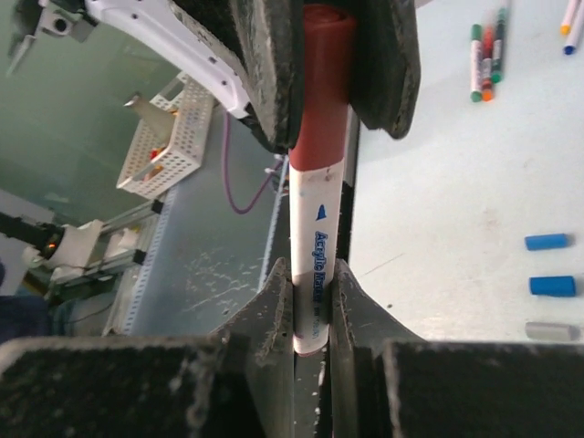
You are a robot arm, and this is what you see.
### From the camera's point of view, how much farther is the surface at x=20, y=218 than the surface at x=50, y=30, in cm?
~22.7 centimeters

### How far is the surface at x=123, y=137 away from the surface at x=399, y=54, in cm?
~171.3 centimeters

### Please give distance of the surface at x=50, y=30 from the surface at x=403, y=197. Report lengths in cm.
~80.2 centimeters

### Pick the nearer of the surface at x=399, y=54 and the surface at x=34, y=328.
the surface at x=399, y=54

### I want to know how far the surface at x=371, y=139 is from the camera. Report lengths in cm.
~53.8 centimeters

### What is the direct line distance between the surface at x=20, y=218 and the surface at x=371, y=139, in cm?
~96.1 centimeters

